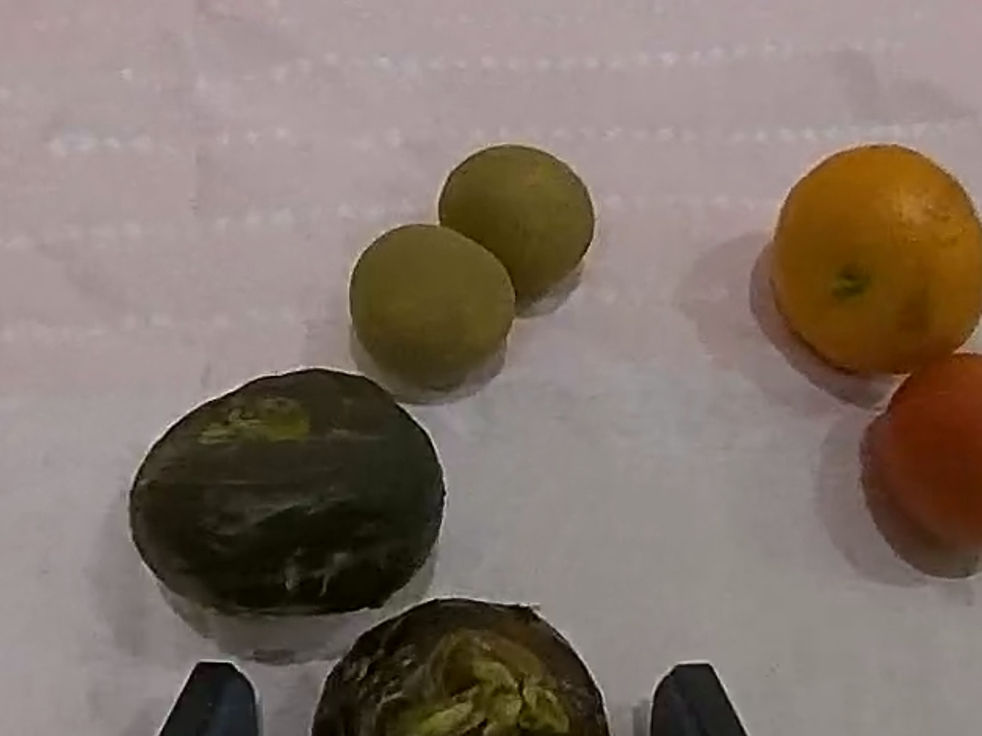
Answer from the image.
- Which direction, left or right, must x grow across the image so that the tomato @ 965,453 gets a larger x than the green fruit @ 522,205?
- Right
- Would the tomato @ 965,453 be in the half of this photo touching the neighbouring image if the neighbour went on the left?
- No
- If a gradient fades the image to black at its top edge, which of the tomato @ 965,453 or the green fruit @ 522,205 would be dimmed more?
- The green fruit
- If this image were a map with north pointing up, which of the green fruit @ 522,205 or the tomato @ 965,453 would lie further north?
- The green fruit
